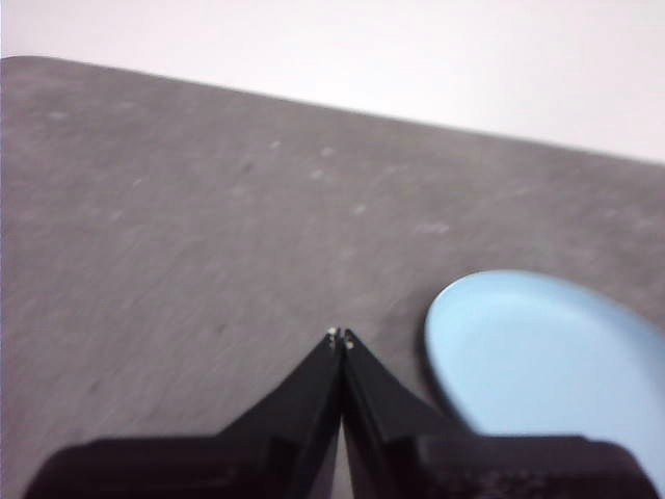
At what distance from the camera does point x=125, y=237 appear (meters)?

Around 0.353 meters

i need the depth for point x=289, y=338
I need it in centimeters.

Around 30.1 centimeters

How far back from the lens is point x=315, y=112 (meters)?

Around 0.706 meters

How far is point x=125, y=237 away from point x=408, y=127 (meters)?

Around 0.507 meters

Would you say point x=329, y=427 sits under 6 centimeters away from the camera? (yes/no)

No

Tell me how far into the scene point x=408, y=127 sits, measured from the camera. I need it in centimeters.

Around 74.3 centimeters

